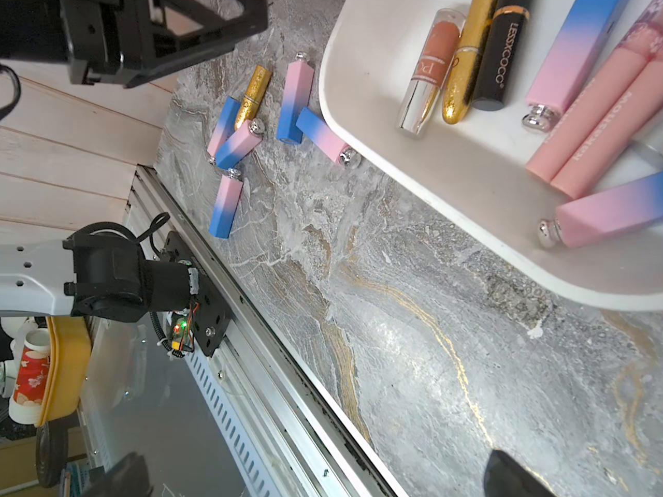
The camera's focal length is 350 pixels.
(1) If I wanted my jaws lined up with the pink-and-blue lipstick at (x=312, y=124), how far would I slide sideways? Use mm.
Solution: Left: 11 mm
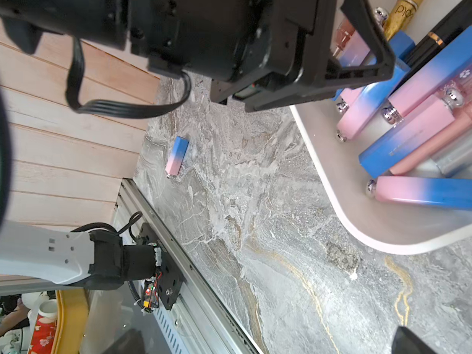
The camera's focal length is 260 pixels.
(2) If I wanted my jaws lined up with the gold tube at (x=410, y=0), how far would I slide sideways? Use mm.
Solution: Right: 121 mm
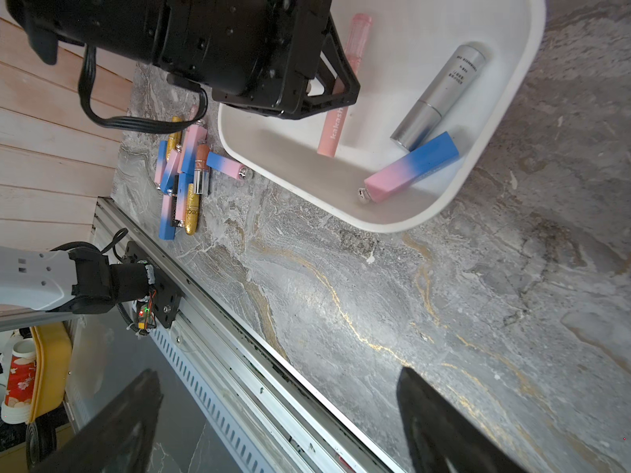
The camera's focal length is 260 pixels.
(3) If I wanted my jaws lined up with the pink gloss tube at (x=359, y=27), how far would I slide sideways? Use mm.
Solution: Right: 59 mm
